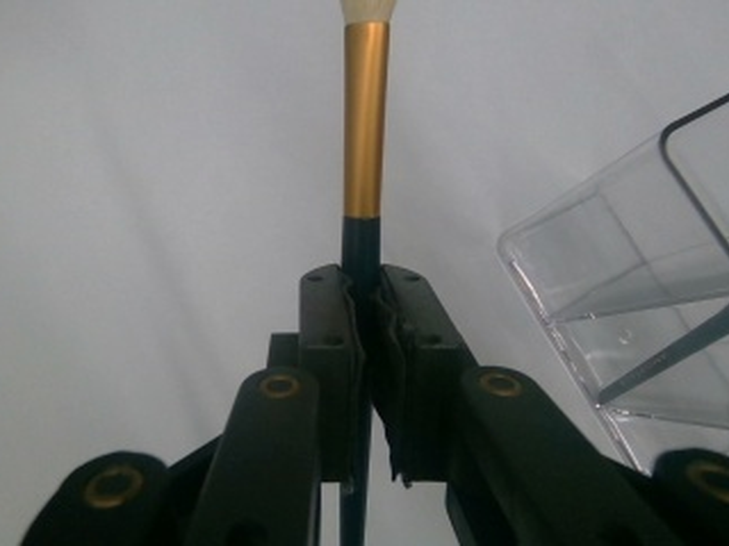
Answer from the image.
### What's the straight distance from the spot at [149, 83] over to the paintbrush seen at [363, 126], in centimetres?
Around 18.4 centimetres.

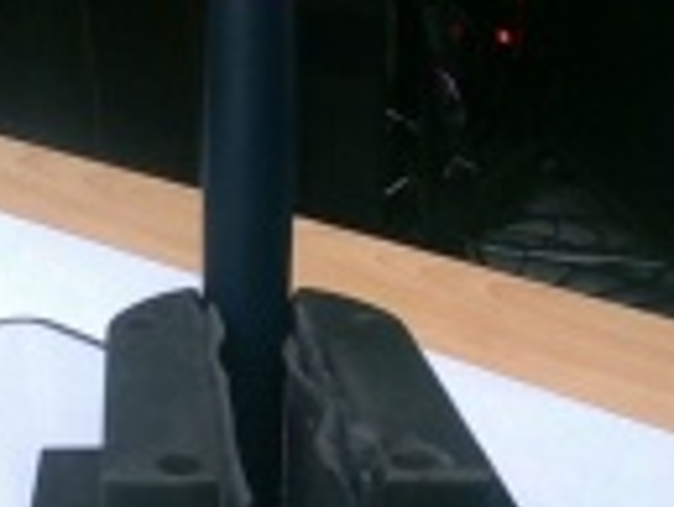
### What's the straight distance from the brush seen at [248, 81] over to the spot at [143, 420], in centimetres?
Around 2.7 centimetres.

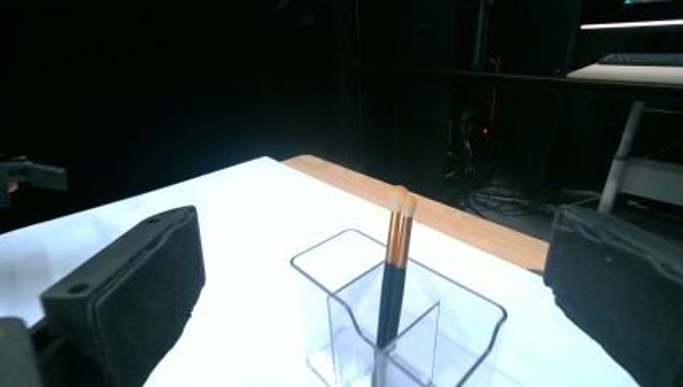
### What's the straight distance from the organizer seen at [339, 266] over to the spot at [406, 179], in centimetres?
Around 158.8 centimetres.

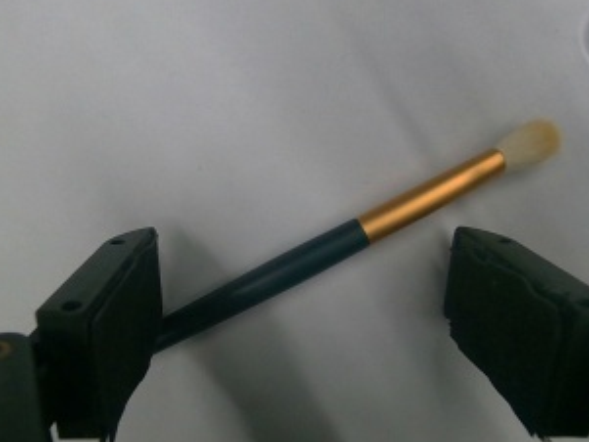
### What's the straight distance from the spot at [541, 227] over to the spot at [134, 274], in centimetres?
Around 9.3 centimetres.

